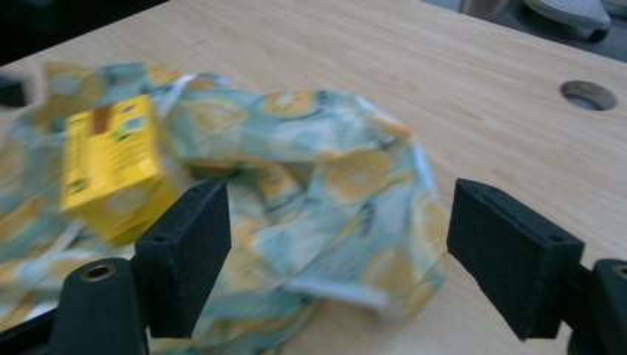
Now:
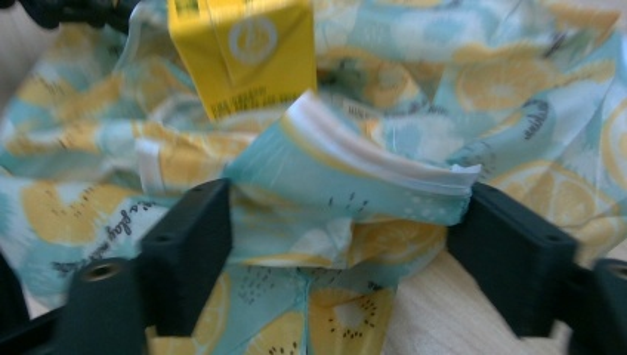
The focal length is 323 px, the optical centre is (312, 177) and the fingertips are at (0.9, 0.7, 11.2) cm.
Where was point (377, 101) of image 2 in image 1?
[266, 193]
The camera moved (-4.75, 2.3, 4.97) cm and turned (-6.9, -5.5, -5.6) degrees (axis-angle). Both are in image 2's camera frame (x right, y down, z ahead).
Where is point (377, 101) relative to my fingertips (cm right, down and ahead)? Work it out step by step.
Match in image 1: (266, 193)
Lens distortion: small
Without the rotation = (266, 193) rotated by (6.9, 5.5, 5.6) degrees = (298, 151)
Disparity in x = 298 - 377 = -79 px
Pixels from centre = 298 - 312 = -14 px
Depth = (focal length × move right - pixels from centre × move ahead) / disparity = (323 × (-4.75) - (-14) × 4.97) / (-79) = (-1534.25 - (-69.58)) / (-79) = -1464.67 / (-79) = 18.5 cm
Right of the camera = (x - centre x) × depth / focal length = (377 - 312) × 18.5 / 323 = 3.7 cm
Down from the camera = (y - centre y) × depth / focal length = (101 - 177) × 18.5 / 323 = -4.4 cm
Offset = (right, down, depth) - fingertips = (3.7, -4.4, 18.5) - (0.9, 0.7, 11.2) = (2.8, -5.1, 7.3) cm
Would the fingertips close on that exact spot? no
